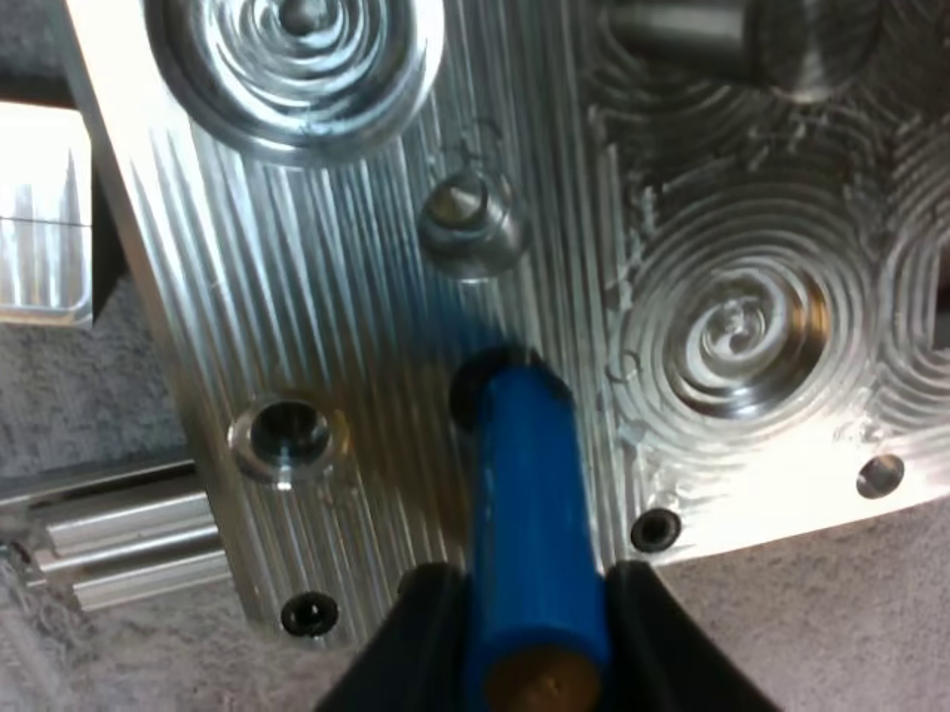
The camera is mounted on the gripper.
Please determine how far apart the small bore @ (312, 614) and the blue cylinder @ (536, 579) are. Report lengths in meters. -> 0.08 meters
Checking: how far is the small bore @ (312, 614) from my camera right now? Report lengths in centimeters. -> 17 centimeters
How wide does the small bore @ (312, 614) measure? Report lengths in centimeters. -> 1 centimeter
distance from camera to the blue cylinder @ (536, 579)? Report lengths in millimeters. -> 106 millimeters
